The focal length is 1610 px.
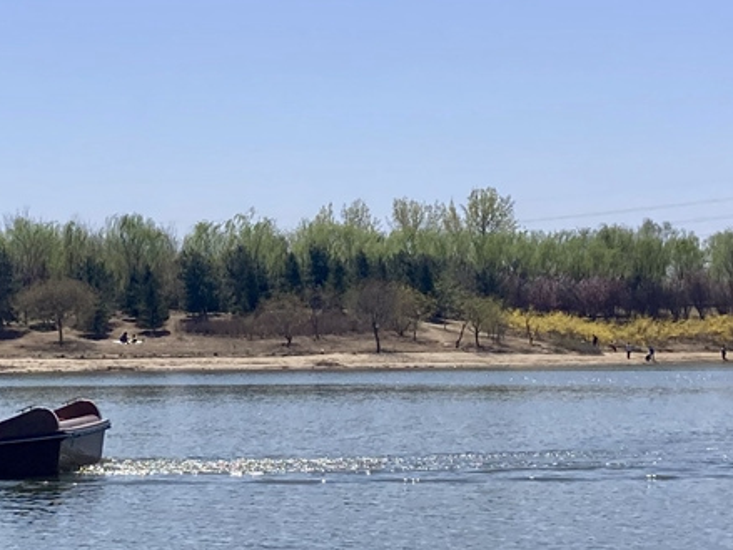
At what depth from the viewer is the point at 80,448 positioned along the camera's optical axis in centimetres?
2868

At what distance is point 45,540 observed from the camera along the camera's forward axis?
21.5m

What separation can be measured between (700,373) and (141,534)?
60.2 meters

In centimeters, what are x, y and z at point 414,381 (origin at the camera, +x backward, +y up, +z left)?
(-6953, -451, -199)

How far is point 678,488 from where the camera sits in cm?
2810

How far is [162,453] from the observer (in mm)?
33095

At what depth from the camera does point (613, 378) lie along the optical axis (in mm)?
72639

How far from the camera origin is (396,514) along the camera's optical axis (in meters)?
24.4

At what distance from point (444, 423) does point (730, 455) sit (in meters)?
10.8

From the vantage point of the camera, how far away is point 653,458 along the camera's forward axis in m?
32.6

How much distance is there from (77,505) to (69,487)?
219cm

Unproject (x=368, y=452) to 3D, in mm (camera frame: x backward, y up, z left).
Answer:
(-33622, -3621, -4)

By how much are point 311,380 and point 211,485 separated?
4331cm

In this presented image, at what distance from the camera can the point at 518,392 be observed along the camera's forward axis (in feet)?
199

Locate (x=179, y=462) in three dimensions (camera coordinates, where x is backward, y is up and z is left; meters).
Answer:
(-30.72, -3.56, 3.56)

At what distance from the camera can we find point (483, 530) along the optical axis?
2280 cm
